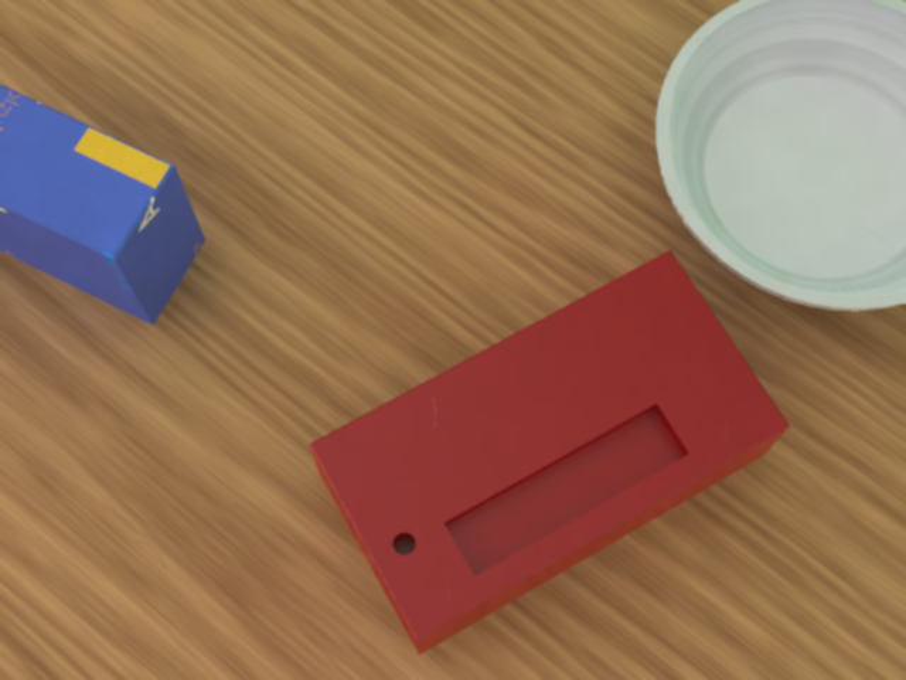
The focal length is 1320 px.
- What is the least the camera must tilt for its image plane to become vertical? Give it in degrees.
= 70
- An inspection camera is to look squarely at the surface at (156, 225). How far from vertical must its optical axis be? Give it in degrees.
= 90
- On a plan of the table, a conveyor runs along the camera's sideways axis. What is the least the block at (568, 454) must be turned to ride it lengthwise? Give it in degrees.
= 30
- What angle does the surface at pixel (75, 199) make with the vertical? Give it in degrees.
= 90
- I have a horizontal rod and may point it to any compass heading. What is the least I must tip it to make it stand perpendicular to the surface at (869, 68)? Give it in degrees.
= 43
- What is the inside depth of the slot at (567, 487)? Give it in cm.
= 0.5
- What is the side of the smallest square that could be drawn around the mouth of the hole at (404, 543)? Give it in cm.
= 0.6
